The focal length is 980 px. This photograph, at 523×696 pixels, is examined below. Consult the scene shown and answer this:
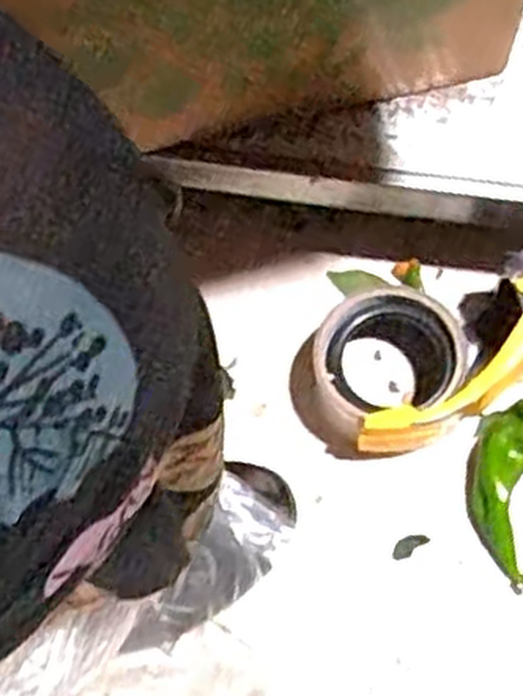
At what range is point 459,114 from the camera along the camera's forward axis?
559mm

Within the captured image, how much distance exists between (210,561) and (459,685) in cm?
16.0

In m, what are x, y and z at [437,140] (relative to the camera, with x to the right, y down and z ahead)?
(0.101, -0.119, 0.552)

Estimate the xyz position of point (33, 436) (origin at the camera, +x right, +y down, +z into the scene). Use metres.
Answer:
(-0.038, 0.015, 0.169)

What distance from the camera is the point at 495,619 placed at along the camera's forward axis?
54.9 centimetres

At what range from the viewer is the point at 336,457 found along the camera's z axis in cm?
58.6

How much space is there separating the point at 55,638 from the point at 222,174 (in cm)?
26.9

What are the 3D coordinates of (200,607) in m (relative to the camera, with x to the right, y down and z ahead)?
(-0.030, 0.133, 0.511)

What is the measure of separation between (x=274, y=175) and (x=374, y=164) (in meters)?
0.056

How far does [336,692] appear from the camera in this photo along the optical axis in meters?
0.542

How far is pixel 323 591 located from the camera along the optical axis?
56.4 centimetres

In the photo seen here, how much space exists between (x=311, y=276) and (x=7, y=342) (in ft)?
1.542

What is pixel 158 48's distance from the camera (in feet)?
1.549

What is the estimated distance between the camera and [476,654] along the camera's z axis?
54.3 centimetres

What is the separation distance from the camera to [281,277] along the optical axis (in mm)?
617

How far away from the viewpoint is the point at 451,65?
1.755 feet

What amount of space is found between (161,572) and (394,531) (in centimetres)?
22.3

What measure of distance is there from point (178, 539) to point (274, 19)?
24.5cm
